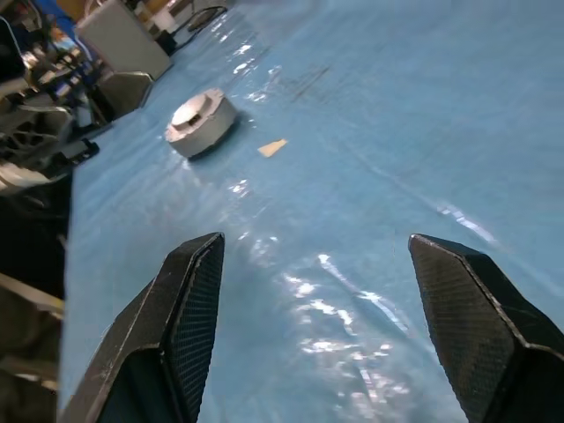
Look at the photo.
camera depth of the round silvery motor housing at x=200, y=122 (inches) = 14.6
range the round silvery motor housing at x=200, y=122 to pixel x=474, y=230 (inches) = 11.2
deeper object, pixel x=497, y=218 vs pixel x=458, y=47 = pixel x=458, y=47
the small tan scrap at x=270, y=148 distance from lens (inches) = 13.2
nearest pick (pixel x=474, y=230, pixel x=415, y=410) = pixel x=415, y=410
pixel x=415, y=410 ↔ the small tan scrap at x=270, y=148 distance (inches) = 9.7
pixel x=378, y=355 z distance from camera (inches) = 6.7
